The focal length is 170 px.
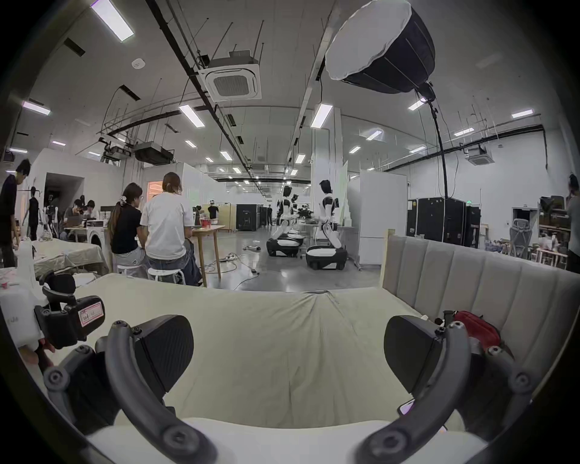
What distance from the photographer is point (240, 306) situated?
74.8 cm

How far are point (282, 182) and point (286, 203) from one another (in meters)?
4.113

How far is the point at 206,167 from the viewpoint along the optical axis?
23.361ft

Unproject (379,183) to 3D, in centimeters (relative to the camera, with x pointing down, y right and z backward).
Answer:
(-87.0, 158.7, -271.3)

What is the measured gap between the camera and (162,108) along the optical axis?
3360 millimetres

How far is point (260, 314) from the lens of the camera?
0.692m

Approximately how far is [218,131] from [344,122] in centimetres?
494.6

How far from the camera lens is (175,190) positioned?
1255 mm

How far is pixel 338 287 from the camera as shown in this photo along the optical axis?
6.924ft

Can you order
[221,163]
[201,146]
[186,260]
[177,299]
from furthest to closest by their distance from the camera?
[221,163] → [201,146] → [186,260] → [177,299]

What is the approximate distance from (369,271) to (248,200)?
6.149 meters

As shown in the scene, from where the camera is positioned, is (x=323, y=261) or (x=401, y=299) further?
(x=323, y=261)

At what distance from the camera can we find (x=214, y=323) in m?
0.583

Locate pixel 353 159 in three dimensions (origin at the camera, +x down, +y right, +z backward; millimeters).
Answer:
(-3063, 2686, -6567)

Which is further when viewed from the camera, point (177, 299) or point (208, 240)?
point (208, 240)

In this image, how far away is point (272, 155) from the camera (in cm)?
770.6

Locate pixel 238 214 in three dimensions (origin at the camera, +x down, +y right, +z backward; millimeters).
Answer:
(-803, -2275, -7354)

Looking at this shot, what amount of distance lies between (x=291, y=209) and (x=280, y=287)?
1921mm

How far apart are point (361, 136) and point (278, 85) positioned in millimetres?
3989

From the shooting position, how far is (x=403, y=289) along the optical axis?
755mm

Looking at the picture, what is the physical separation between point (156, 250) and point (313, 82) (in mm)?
4483

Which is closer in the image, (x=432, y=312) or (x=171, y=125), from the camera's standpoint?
(x=432, y=312)

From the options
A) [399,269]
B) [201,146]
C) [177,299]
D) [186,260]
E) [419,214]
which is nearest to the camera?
[177,299]
